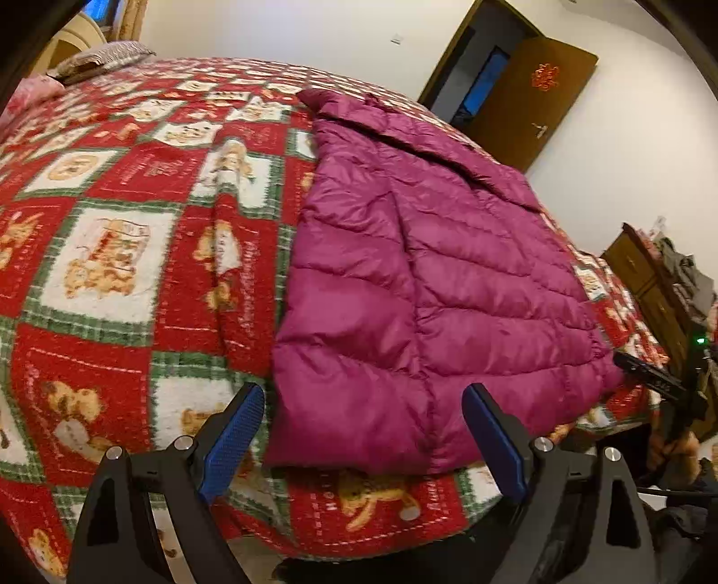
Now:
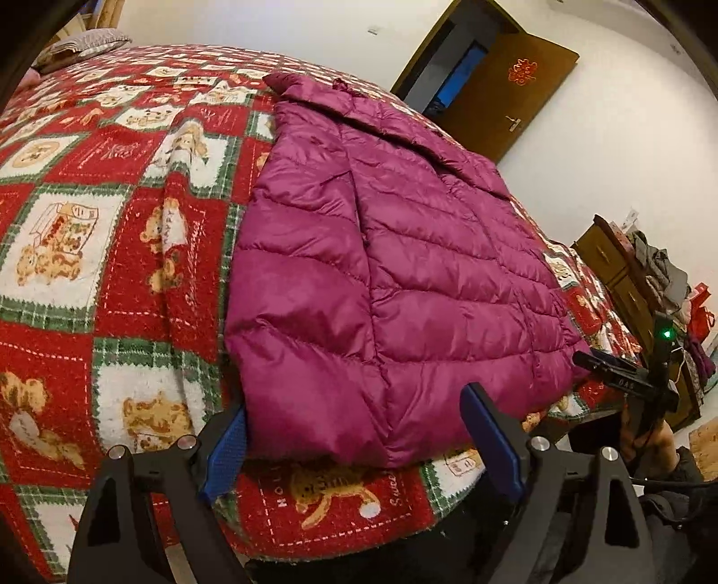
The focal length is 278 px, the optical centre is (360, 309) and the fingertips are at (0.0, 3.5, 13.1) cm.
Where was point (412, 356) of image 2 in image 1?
[454, 370]
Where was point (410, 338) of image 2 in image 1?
[452, 354]
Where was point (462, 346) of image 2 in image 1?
[498, 361]
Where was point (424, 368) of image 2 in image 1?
[464, 381]
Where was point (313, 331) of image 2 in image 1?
[364, 349]
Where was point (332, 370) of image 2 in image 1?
[381, 384]
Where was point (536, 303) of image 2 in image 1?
[567, 317]
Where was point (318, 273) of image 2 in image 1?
[368, 293]
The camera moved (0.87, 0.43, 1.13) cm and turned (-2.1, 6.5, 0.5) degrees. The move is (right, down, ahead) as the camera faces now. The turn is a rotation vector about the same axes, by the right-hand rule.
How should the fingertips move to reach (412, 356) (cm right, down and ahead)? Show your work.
Match in image 1: (454, 370)
Lens distortion: small
With the camera's turn undone = (454, 370) rotated by (2.1, -6.5, -0.5) degrees = (420, 357)
Parallax in x = 420 - 412 = 8 px, too small to triangulate
Depth ~ 14.3 cm
Right of the camera = (x - centre x) * depth / focal length = (412 - 360) * 14.3 / 278 = 2.7 cm
Down from the camera = (y - centre y) * depth / focal length = (356 - 309) * 14.3 / 278 = 2.4 cm
From the fingertips = (right, down, depth) - fingertips = (2.7, 2.4, 14.3) - (0.0, 3.5, 13.1) = (2.7, -1.1, 1.2) cm
Would the fingertips close on that exact spot? maybe
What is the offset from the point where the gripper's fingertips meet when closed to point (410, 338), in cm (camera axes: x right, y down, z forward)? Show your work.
Match in image 1: (452, 354)
Lens distortion: small
With the camera's turn undone = (452, 354) rotated by (2.1, -6.5, -0.5) degrees = (418, 342)
Parallax in x = 418 - 410 = 8 px, too small to triangulate
Depth ~ 14.7 cm
Right of the camera = (x - centre x) * depth / focal length = (410 - 360) * 14.7 / 278 = 2.6 cm
Down from the camera = (y - centre y) * depth / focal length = (338 - 309) * 14.7 / 278 = 1.5 cm
From the fingertips = (right, down, depth) - fingertips = (2.6, 1.5, 14.7) - (0.0, 3.5, 13.1) = (2.6, -2.0, 1.6) cm
Would the fingertips close on that exact spot? no
